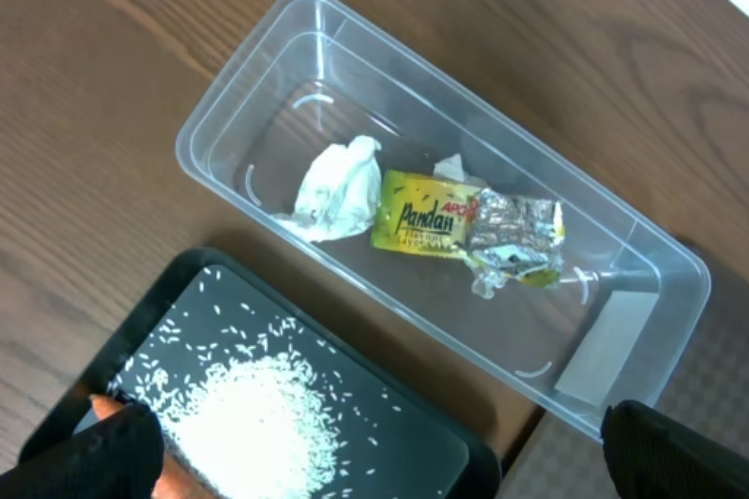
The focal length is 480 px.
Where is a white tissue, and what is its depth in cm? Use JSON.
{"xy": [338, 193], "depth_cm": 32.6}
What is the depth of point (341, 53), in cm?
31.2
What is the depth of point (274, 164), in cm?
36.0
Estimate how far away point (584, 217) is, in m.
0.327
